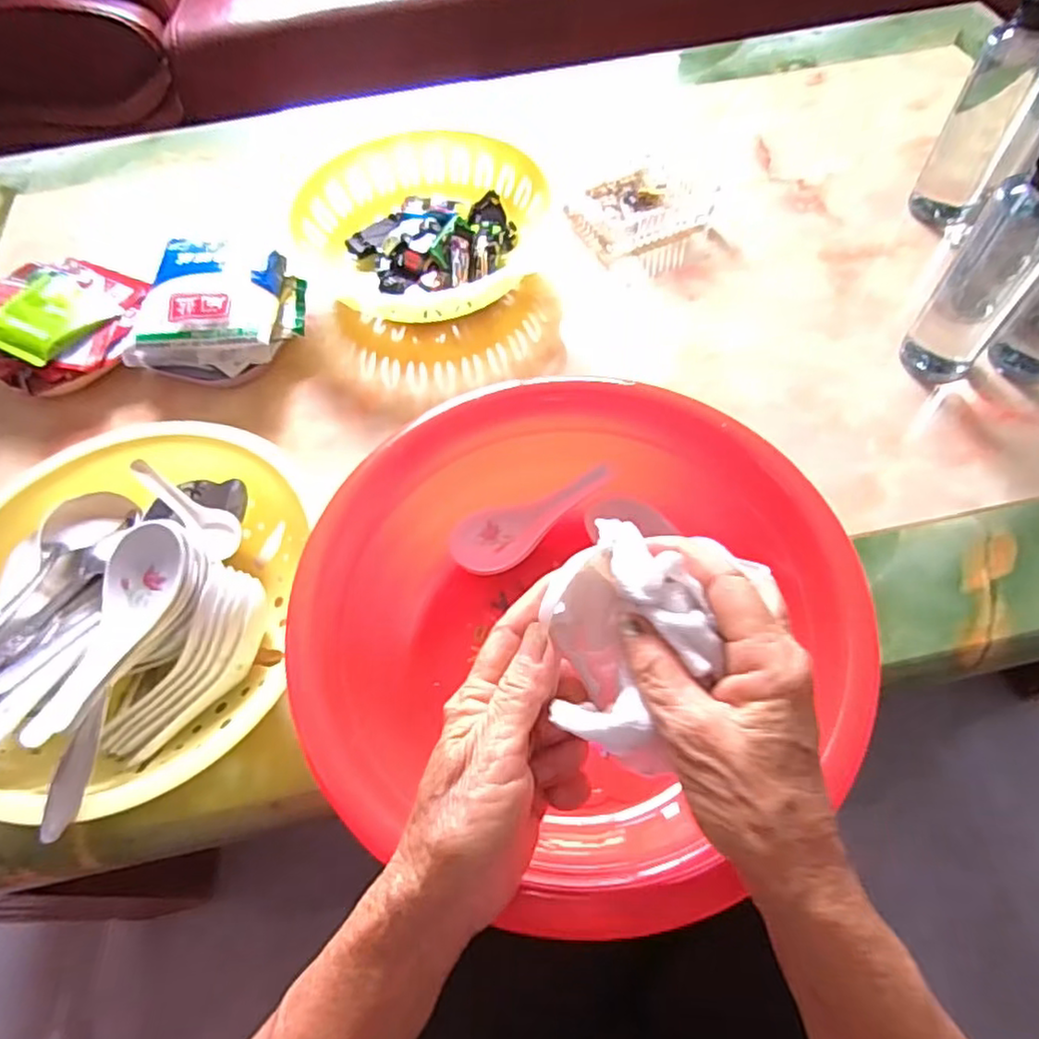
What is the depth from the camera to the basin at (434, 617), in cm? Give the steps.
Edge pixels: (285, 658), (878, 658)
Physical span parallel to the image plane: about 35.4 cm
Span in pixels = 878 - 285 = 593 px
Focal length: about 660 px
Depth = focal length * physical span / span in pixels = 660 * 35.4 / 593 = 39.4 cm
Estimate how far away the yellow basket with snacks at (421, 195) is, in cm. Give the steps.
Edge pixels: (290, 213), (547, 213)
Physical span parallel to the image plane: about 23.9 cm
Span in pixels = 547 - 290 = 257 px
Depth = focal length * physical span / span in pixels = 660 * 23.9 / 257 = 61.4 cm
